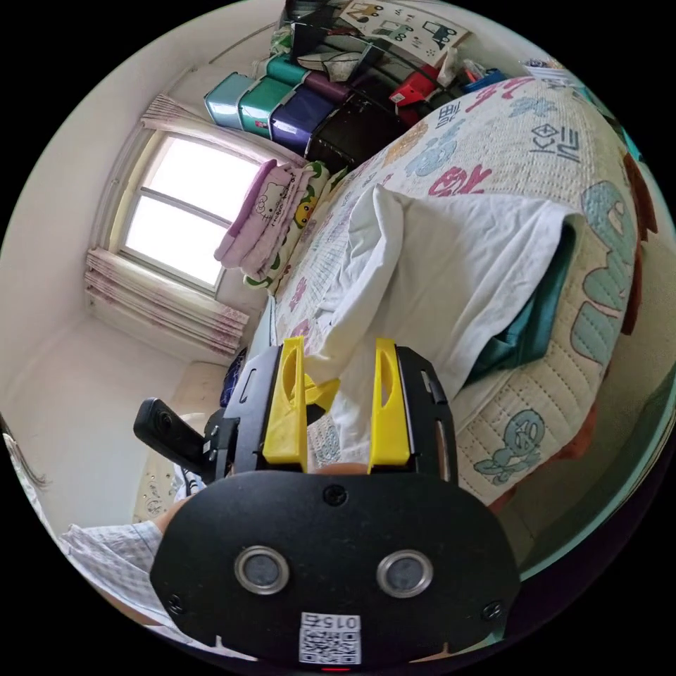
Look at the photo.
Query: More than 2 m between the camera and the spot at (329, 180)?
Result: No.
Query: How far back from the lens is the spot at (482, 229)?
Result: The depth is 0.18 m.
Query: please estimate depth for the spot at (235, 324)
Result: Around 2.31 m.
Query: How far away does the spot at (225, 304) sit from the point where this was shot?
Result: About 2.28 m.
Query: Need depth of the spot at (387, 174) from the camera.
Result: The spot at (387, 174) sits about 0.50 m away.
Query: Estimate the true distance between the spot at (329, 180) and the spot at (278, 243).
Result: 0.66 m
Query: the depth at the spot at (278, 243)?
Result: That's 1.40 m.
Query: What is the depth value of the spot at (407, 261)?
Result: Approximately 0.29 m.
